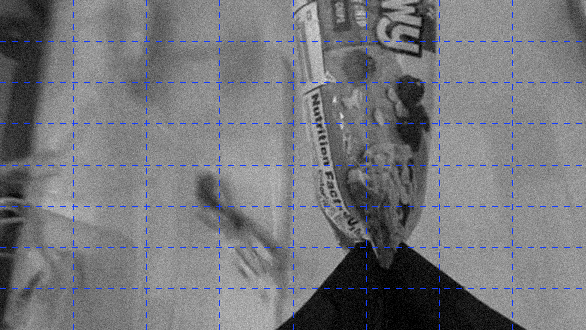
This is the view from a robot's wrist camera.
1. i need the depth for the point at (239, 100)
~0.389m
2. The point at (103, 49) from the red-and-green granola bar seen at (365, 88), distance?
~0.473m
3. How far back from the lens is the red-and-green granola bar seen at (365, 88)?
~0.097m
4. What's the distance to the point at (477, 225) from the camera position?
~0.270m
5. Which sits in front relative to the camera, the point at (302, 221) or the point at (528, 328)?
The point at (528, 328)
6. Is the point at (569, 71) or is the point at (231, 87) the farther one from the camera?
The point at (231, 87)
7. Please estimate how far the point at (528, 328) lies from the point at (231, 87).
~0.323m
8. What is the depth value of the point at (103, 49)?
~0.488m
